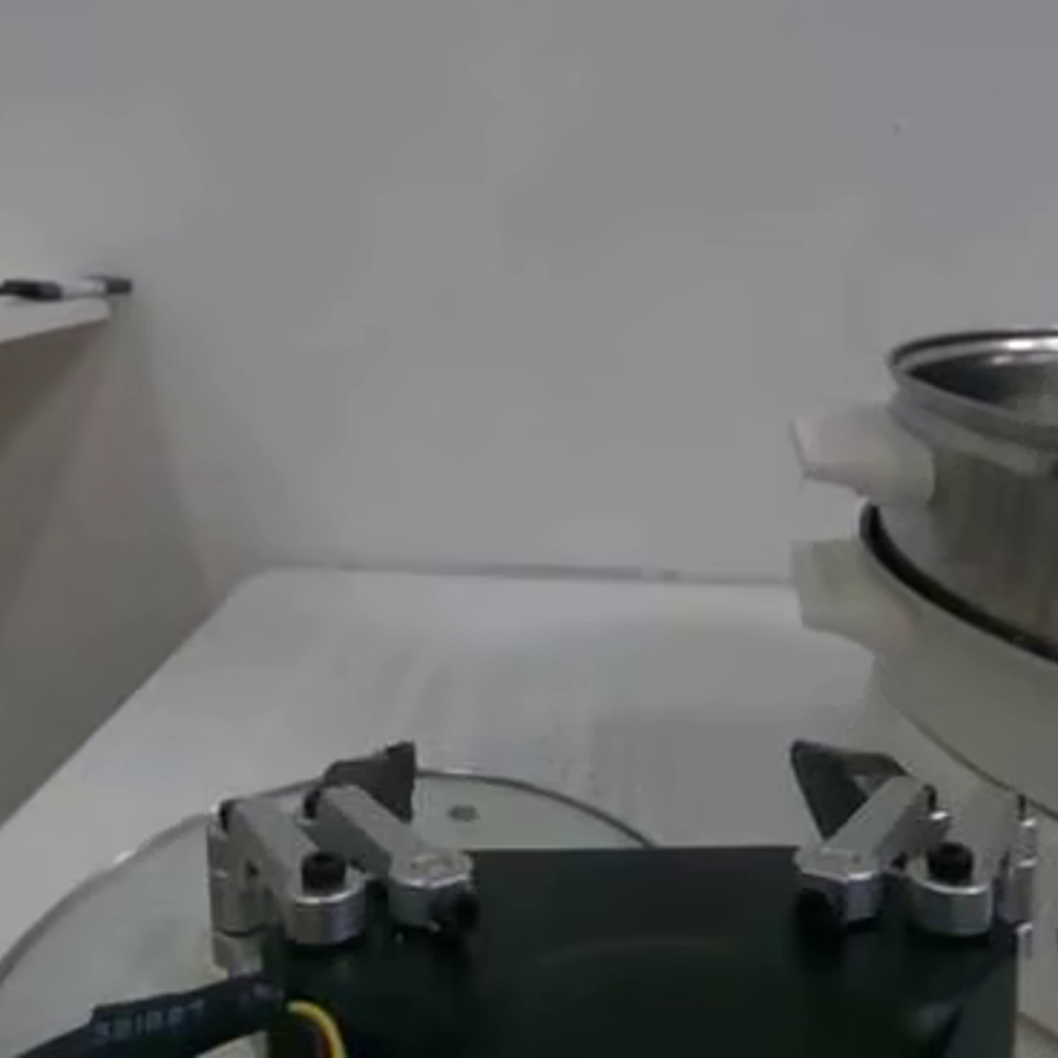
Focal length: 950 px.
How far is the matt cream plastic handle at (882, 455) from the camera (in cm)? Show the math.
Real size ≈ 4.6 cm
Edge pixels: (797, 455), (930, 455)
Size in pixels = 930 - 797 = 133 px
Distance from the camera = focal length * real size / size in pixels = 950 * 4.6 / 133 = 32.9 cm
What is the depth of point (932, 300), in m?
0.646
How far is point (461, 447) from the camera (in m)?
0.710
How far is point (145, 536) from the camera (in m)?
0.756
